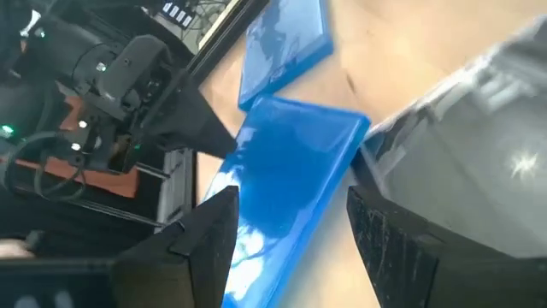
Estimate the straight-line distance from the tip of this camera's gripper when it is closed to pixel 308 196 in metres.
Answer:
0.083

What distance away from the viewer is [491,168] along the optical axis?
0.452ft

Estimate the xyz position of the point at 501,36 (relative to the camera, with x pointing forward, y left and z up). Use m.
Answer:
(0.162, -0.135, 0.070)

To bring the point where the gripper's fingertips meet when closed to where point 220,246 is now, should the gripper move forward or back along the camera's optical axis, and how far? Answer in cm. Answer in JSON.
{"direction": "back", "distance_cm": 3.1}

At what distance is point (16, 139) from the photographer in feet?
0.707

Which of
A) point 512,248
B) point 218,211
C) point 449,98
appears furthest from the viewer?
point 449,98

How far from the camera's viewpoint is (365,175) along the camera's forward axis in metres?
0.189

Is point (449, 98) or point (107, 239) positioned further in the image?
point (107, 239)

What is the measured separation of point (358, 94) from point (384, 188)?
0.286 ft

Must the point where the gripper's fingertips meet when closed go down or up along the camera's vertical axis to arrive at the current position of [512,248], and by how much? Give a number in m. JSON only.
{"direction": "down", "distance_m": 0.023}

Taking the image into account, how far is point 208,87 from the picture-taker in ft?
1.632

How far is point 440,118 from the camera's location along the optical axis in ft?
0.550

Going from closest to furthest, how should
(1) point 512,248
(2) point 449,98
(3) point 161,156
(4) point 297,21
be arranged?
(1) point 512,248 → (2) point 449,98 → (4) point 297,21 → (3) point 161,156

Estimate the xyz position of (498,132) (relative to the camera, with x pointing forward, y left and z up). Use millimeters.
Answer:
(142, -118, 12)

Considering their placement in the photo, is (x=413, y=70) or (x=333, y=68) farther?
(x=333, y=68)

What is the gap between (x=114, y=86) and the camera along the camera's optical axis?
0.621ft

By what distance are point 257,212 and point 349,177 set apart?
0.076 metres

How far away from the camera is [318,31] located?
0.936 ft

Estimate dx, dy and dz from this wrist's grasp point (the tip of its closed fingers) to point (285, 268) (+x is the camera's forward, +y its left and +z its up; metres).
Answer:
(0.074, 0.002, -0.057)

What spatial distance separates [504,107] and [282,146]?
14.2cm

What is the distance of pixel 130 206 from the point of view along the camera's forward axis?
1.654 meters

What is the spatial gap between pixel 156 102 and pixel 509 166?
0.229 metres

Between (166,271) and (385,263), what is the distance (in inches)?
2.46

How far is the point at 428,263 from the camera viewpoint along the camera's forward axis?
62 mm

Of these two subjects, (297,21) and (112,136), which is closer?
(112,136)

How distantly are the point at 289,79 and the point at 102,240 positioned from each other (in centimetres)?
159.6

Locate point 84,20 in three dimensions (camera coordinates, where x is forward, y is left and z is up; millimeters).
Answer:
(261, 179, 128)
